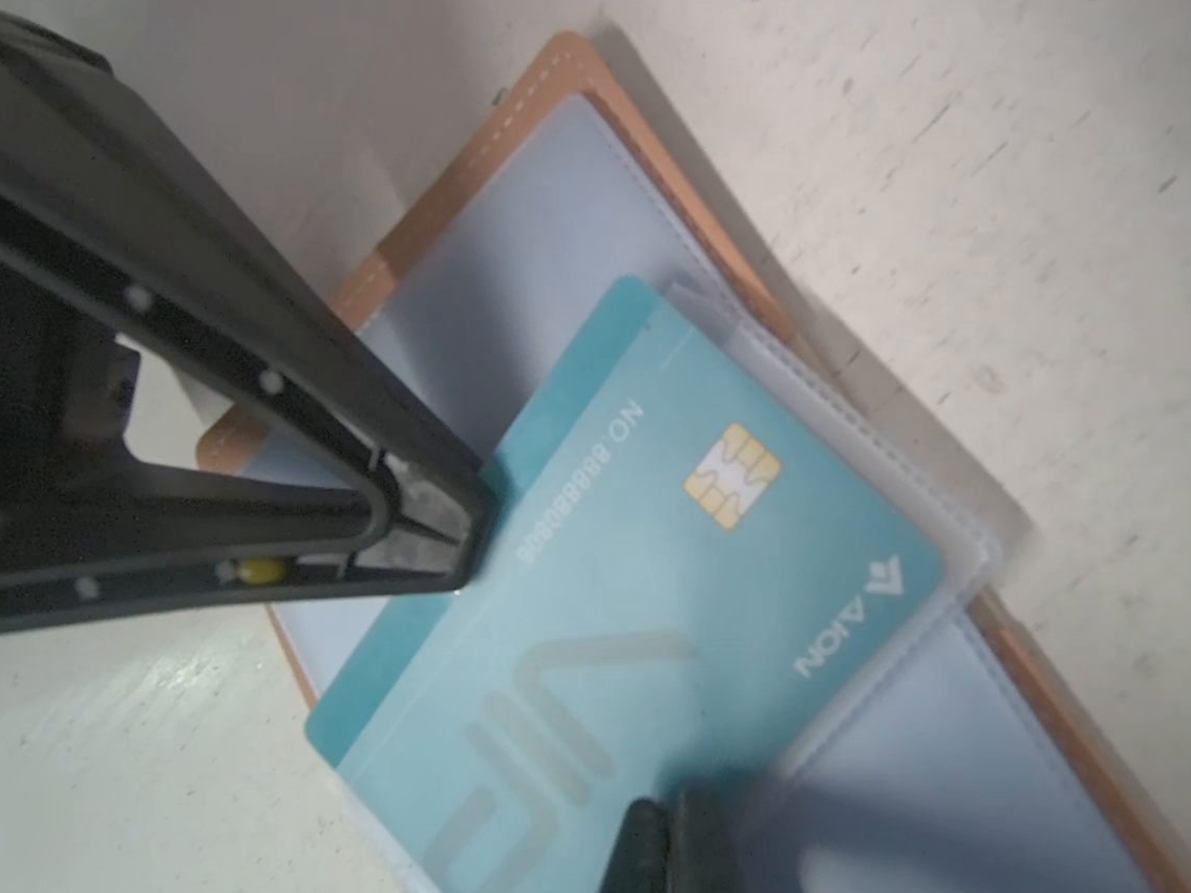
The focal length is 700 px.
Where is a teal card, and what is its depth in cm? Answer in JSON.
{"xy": [699, 576], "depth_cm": 8.9}
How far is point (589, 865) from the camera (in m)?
0.094
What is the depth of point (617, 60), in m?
0.107
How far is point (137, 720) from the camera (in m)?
0.149
